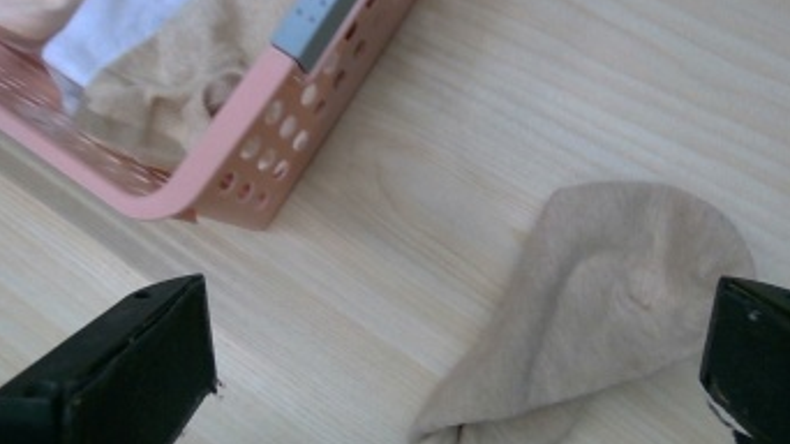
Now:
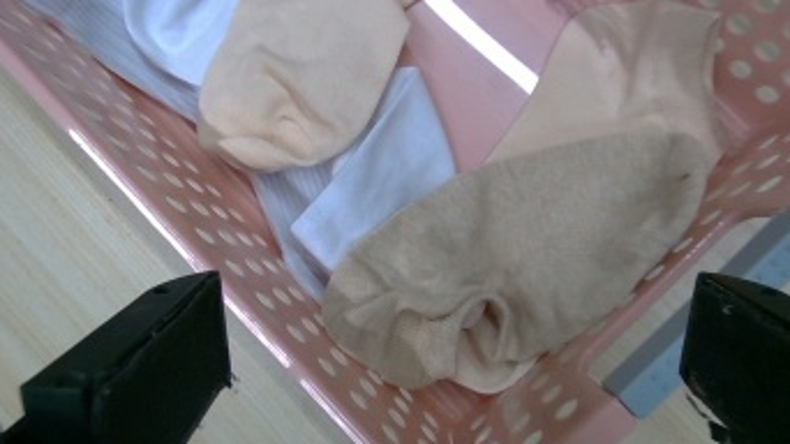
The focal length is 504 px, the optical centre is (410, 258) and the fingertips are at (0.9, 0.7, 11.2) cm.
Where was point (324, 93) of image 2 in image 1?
out of view
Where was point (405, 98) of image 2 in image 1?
out of view
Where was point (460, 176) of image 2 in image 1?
out of view
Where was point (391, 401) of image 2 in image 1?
[131, 167]
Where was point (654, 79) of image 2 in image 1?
out of view
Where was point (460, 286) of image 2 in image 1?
[211, 74]
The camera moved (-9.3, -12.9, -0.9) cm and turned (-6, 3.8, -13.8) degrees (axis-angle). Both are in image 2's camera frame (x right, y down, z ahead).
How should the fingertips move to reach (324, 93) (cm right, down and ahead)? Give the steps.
Match in image 1: out of view, so can't triangulate
Depth ≈ 21.1 cm
Right of the camera = (x - centre x) × depth / focal length = (324 - 410) × 21.1 / 504 = -3.6 cm
Down from the camera = (y - centre y) × depth / focal length = (93 - 258) × 21.1 / 504 = -6.9 cm
Offset = (right, down, depth) - fingertips = (-3.6, -6.9, 21.1) - (0.9, 0.7, 11.2) = (-4.5, -7.6, 9.9) cm
If I closed now, would that point be between the fingertips? no
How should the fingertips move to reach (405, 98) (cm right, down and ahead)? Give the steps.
Match in image 1: out of view, so can't triangulate
Depth ≈ 21.7 cm
Right of the camera = (x - centre x) × depth / focal length = (405 - 410) × 21.7 / 504 = -0.2 cm
Down from the camera = (y - centre y) × depth / focal length = (98 - 258) × 21.7 / 504 = -6.9 cm
Offset = (right, down, depth) - fingertips = (-0.2, -6.9, 21.7) - (0.9, 0.7, 11.2) = (-1.1, -7.6, 10.5) cm
If I closed now, would that point be between the fingertips? no
